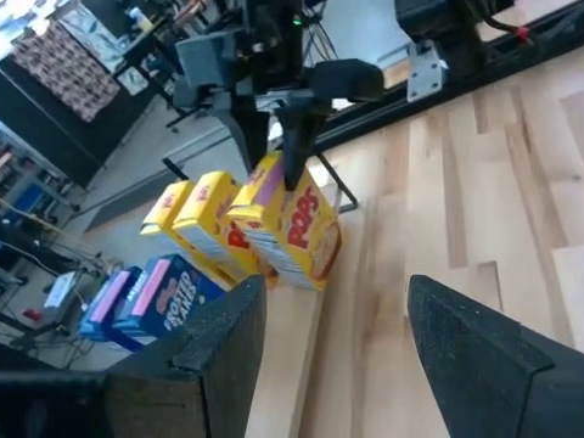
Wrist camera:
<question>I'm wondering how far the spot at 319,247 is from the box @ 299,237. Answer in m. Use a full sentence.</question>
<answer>As the crow flies, the box @ 299,237 to the spot at 319,247 is 0.038 m.</answer>
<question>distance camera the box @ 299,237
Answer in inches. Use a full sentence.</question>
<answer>Seen from the camera, the box @ 299,237 lies at a depth of 15.0 in.</answer>
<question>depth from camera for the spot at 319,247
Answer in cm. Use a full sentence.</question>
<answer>The range from the camera to the spot at 319,247 is 41.1 cm.</answer>
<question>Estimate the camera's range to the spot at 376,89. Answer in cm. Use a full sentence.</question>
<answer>Seen from the camera, the spot at 376,89 lies at a depth of 29.7 cm.</answer>
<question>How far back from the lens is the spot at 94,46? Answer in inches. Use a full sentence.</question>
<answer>The spot at 94,46 is at a depth of 205.9 in.</answer>
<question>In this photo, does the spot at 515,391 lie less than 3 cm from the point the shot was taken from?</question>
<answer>no</answer>
